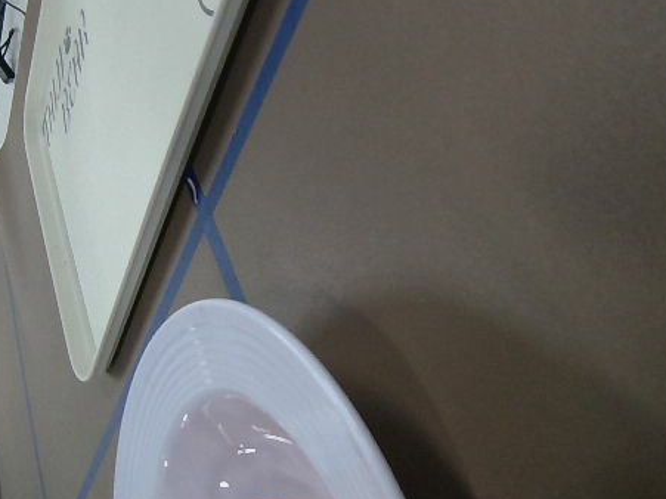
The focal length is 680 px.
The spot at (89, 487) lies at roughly 461 mm from the camera.
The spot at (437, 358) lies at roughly 179 mm from the camera.
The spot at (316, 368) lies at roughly 161 mm from the camera.
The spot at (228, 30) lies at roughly 260 mm from the camera.
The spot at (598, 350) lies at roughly 140 mm from the camera.
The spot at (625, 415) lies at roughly 135 mm from the camera.
